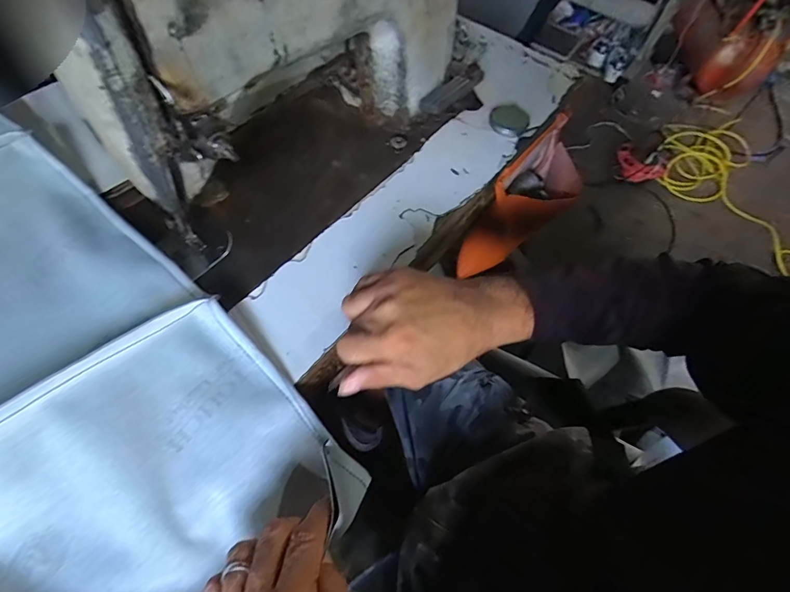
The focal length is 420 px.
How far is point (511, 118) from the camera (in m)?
0.557
